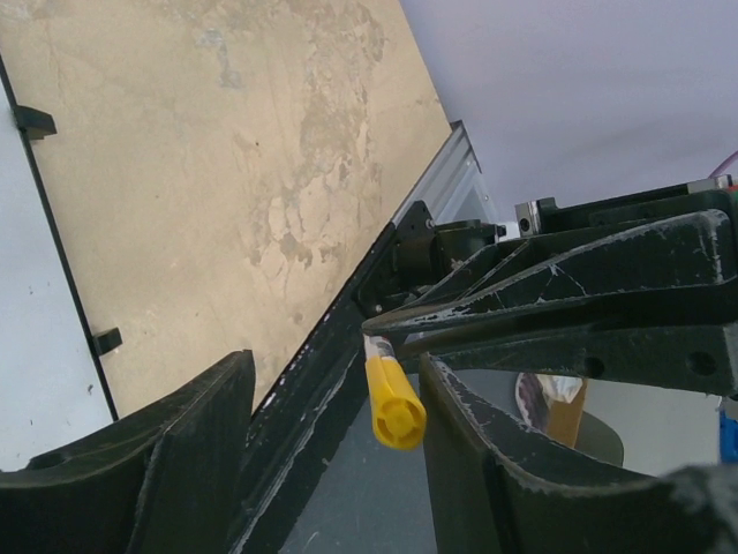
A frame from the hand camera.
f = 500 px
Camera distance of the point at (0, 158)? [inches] 11.1 in
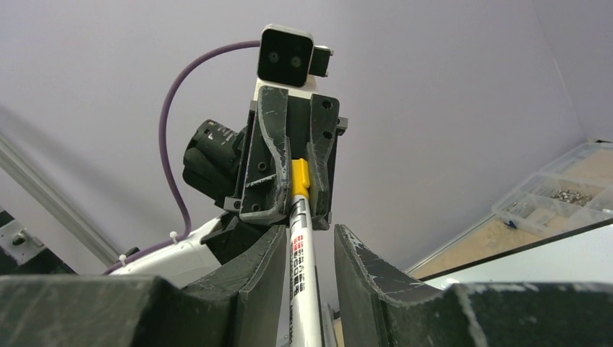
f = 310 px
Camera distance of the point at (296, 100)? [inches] 9.7 in
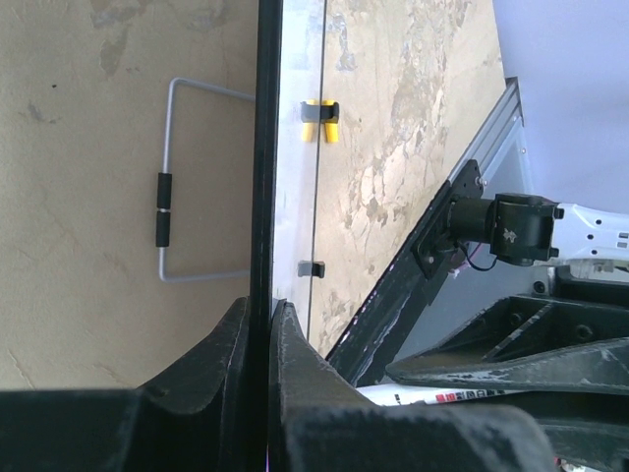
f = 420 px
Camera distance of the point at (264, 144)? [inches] 4.2 in
